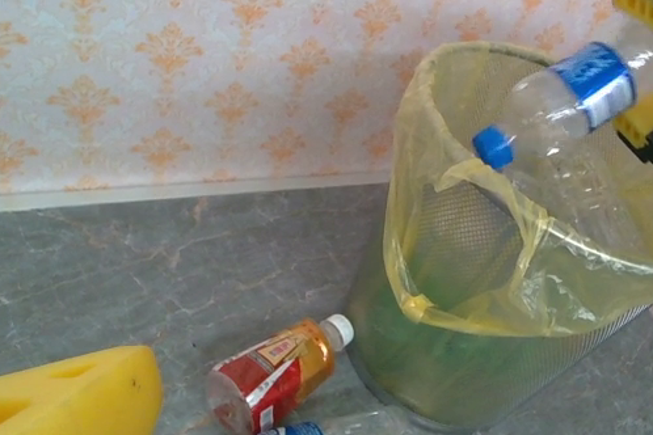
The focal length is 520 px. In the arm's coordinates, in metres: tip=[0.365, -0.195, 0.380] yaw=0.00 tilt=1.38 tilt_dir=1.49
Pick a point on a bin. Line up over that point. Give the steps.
Bin: pixel (513, 362)
Going straight down, the gripper lands: below the picture
Offset right in the picture ≈ 0.172 m
Offset up in the picture ≈ 0.169 m
Picture right, in the arm's axes = (cos(yaw), sin(yaw)) = (cos(0.00), sin(0.00)) = (1.000, 0.000)
Picture up, in the arm's axes = (-sin(yaw), cos(yaw)) = (0.000, 1.000)
Move = offset right * picture right + offset up * picture up = 0.172 * (1.000, 0.000) + 0.169 * (0.000, 1.000) = (0.172, 0.169) m
Goal = tip + move = (0.365, -0.195) + (0.172, 0.169) = (0.537, -0.026) m
Distance to move = sqrt(0.172^2 + 0.169^2) = 0.241 m
Lined up before moving (within 0.02 m)? 0.241 >= 0.02, so no
